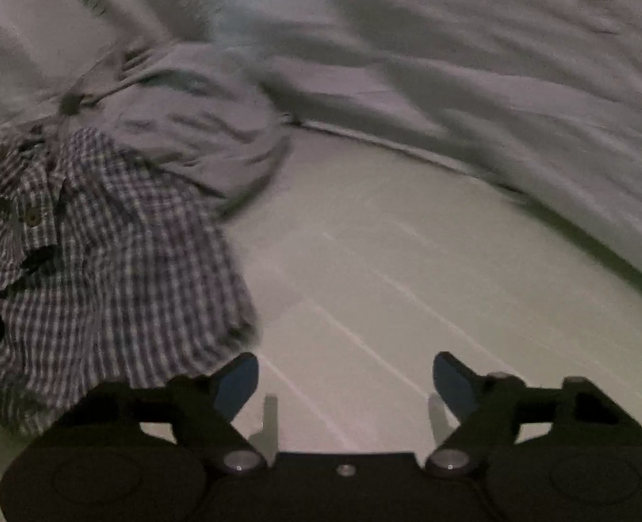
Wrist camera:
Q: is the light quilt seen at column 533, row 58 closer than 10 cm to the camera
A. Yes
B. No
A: B. No
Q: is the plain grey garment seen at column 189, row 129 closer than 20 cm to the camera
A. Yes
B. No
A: B. No
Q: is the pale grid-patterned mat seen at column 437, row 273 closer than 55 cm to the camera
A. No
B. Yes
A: B. Yes
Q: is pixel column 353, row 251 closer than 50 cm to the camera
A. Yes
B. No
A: A. Yes
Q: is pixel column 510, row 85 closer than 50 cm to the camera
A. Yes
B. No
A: A. Yes
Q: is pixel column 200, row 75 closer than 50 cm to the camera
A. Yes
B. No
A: A. Yes
